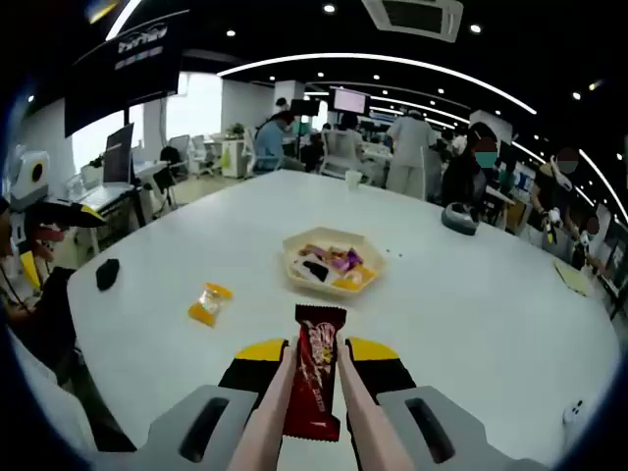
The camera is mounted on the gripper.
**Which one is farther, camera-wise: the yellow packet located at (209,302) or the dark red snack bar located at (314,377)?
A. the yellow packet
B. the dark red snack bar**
A

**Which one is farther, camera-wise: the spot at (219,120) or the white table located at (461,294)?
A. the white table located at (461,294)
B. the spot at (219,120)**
B

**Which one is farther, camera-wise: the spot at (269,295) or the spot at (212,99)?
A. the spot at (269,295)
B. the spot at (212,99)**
B

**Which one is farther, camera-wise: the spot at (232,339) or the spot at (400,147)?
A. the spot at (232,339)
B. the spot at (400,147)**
B

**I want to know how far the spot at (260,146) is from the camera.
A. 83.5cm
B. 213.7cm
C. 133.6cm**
B

